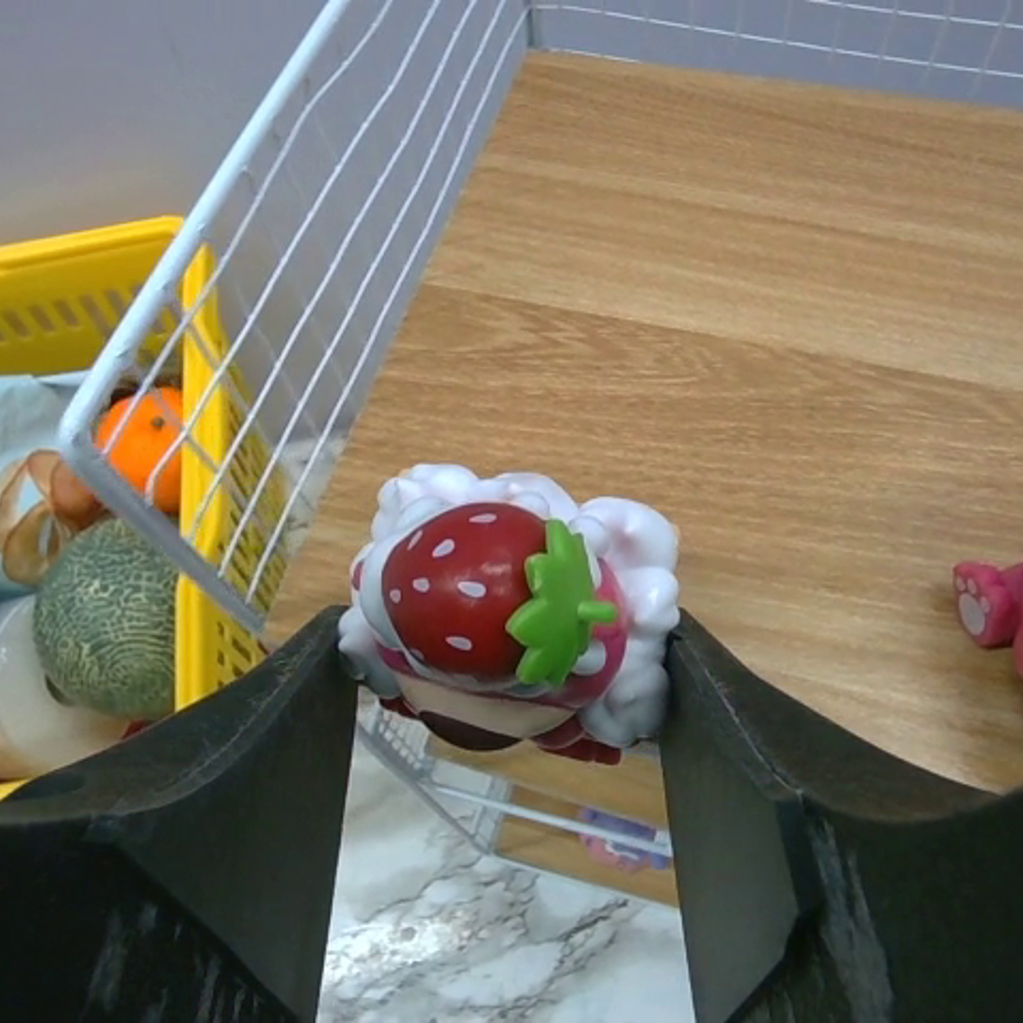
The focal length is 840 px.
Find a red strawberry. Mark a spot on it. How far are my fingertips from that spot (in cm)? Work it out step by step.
Where the fingertips would meet: pixel (508, 627), depth ~ 14.9 cm
Red strawberry: pixel (455, 580), depth ~ 11.2 cm
Forward = object depth - fingertip depth = 11.2 - 14.9 = -3.7 cm
Right of the fingertips ~ -0.6 cm
Down from the fingertips ~ -1.1 cm
Total distance = sqrt(forward**2 + right**2 + down**2) = sqrt((-3.7)**2 + (-0.6)**2 + (-1.1)**2) = 3.9 cm
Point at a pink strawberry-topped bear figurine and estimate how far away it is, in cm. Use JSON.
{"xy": [510, 616], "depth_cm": 11.1}
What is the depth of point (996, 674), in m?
0.15
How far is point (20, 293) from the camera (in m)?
0.48
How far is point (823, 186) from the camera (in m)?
0.21
